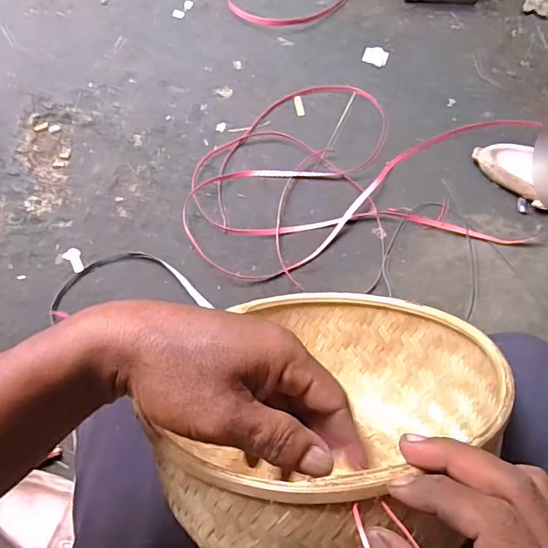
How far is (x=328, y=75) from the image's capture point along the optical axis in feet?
3.612

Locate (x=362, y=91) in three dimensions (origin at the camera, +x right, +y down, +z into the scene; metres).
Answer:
(0.187, -0.385, 1.035)

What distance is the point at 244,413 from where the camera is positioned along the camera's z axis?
24.9cm

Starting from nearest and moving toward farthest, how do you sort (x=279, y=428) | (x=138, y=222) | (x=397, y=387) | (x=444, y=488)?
(x=444, y=488) < (x=279, y=428) < (x=397, y=387) < (x=138, y=222)

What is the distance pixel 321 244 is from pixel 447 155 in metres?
0.316

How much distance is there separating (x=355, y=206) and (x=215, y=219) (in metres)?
0.273

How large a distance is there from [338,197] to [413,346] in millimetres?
548

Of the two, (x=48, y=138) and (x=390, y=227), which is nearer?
(x=390, y=227)

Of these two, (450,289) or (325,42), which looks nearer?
(450,289)

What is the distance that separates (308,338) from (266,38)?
2.867ft

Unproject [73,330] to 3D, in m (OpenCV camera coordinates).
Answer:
(-0.098, 0.028, 0.248)

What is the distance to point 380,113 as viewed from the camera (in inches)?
39.14

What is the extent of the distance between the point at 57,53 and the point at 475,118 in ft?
3.095

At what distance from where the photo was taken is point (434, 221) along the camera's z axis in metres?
0.945

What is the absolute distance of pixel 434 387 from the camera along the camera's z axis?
0.451 metres

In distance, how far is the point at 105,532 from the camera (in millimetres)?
406

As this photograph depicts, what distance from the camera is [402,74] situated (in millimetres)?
1075

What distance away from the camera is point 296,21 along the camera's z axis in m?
1.150

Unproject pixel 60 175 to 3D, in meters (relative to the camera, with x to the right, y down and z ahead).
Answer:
(-0.451, -0.209, 1.075)

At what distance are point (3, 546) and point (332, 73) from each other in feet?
3.501

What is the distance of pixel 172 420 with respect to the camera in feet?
0.793

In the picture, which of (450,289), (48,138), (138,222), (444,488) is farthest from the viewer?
(48,138)
